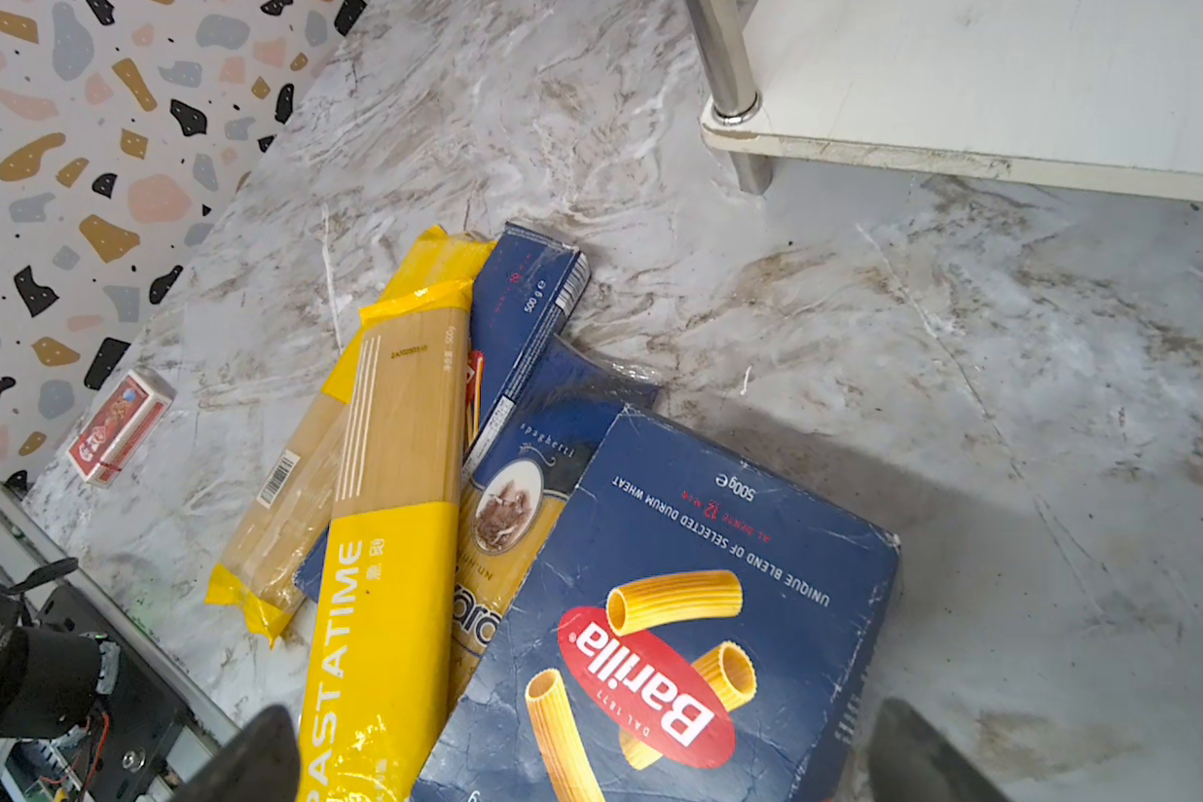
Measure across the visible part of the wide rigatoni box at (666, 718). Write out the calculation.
Real span ≈ 14.9 cm
Edge pixels: (497, 632), (827, 801)
Span in pixels = √((827 - 497)² + (801 - 632)²) = 371 px
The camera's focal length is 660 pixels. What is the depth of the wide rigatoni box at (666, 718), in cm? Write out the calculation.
Distance from the camera = focal length × real span / span in pixels = 660 × 14.9 / 371 = 26.5 cm
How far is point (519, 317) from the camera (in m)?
0.442
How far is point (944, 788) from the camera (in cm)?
7.7
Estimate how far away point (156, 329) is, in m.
0.671
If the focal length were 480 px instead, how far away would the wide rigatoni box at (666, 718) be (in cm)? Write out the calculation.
Distance from the camera = focal length × real span / span in pixels = 480 × 14.9 / 371 = 19.3 cm
